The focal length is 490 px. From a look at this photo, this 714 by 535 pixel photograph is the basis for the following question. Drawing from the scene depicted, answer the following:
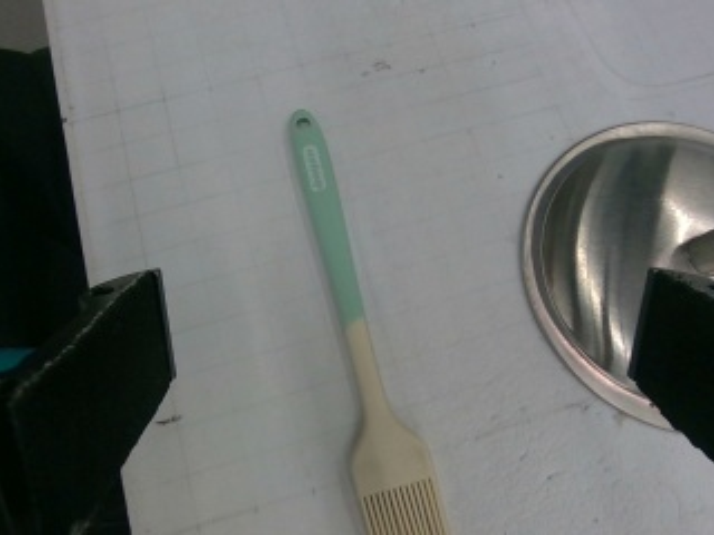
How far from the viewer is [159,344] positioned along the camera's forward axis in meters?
0.088

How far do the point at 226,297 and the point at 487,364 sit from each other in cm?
11.9

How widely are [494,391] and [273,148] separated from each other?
15.2 centimetres

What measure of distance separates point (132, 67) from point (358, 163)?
0.419 ft

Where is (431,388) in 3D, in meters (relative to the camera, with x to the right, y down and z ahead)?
(0.032, 0.052, 0.209)

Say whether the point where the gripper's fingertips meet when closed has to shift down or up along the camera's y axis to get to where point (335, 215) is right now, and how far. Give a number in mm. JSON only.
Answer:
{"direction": "up", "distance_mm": 31}

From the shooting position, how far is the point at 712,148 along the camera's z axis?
24.0 cm

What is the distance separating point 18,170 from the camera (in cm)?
35.6

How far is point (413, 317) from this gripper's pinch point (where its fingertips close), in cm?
10.7

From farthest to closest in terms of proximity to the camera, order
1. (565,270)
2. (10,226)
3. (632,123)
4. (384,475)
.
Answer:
(10,226)
(632,123)
(565,270)
(384,475)

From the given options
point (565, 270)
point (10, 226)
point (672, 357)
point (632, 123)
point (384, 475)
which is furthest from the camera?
point (10, 226)

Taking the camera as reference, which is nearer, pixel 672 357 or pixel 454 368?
pixel 672 357

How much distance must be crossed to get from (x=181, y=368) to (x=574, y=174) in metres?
0.202

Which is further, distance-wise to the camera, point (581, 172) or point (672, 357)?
point (581, 172)

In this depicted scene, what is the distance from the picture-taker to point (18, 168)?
35.7 centimetres

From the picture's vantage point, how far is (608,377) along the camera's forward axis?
20.9cm

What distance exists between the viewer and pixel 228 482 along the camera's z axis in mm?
197

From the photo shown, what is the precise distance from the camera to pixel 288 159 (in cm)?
23.5

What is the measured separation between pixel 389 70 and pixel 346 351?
0.476ft

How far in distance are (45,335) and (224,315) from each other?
17.6 cm

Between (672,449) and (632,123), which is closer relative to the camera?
(672,449)

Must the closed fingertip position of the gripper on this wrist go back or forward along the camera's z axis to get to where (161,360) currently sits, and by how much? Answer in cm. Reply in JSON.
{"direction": "back", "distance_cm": 2.4}

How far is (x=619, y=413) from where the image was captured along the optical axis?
0.209 meters

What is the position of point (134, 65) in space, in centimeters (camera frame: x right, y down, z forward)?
(-11.5, -10.4, 24.6)

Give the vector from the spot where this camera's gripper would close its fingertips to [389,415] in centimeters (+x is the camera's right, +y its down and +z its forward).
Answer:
(0.7, 5.6, 9.2)

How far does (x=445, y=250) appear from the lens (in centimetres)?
22.6

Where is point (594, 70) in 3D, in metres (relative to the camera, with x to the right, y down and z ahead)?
(0.124, -0.103, 0.254)
